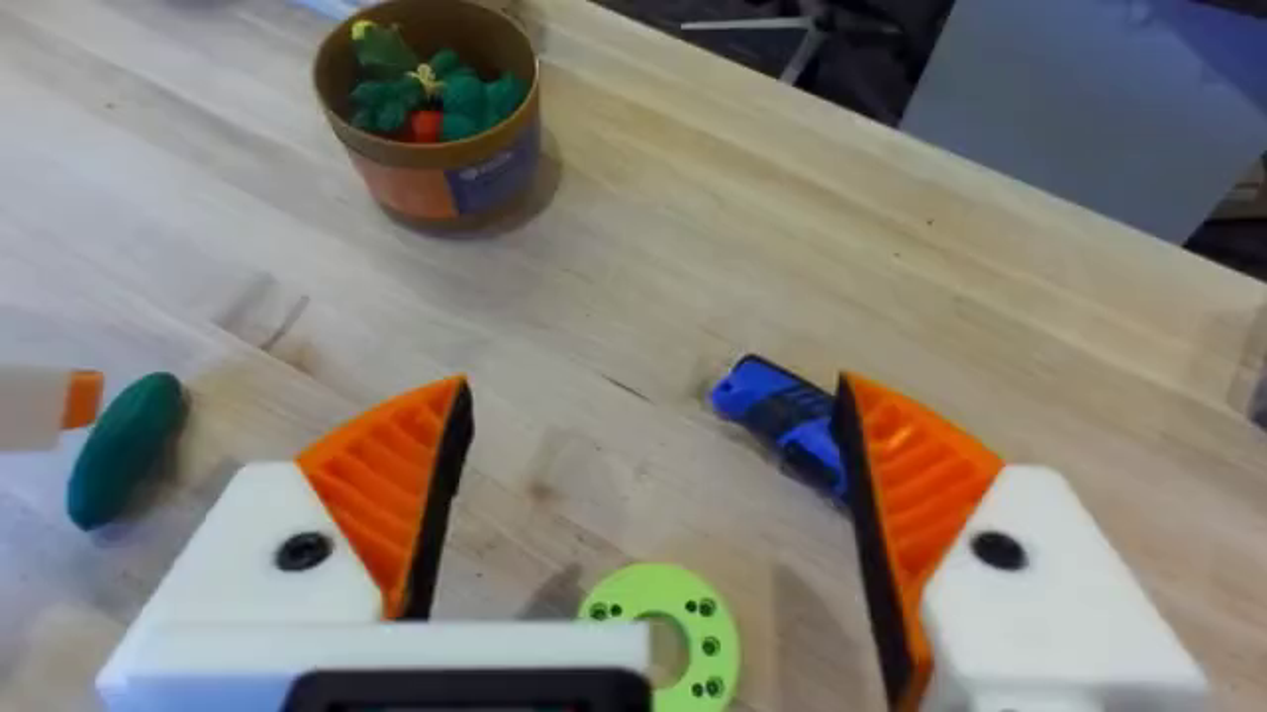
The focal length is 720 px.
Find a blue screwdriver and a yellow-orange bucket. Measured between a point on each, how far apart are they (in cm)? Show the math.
Blue screwdriver: at (780, 414), depth ≈ 42.8 cm
Yellow-orange bucket: at (430, 109), depth ≈ 47.2 cm
Offset in the image plane ≈ 29.4 cm
Depth offset = 47.2 − 42.8 = 4.4 cm
Straight-line distance = √(offset in the image plane² + depth offset²) = √(29.4² + 4.4²) = 29.7 cm
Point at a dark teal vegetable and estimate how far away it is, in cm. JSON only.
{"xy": [121, 445], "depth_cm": 39.4}
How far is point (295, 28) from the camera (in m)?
0.60
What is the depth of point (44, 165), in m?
0.51
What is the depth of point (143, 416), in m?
0.41
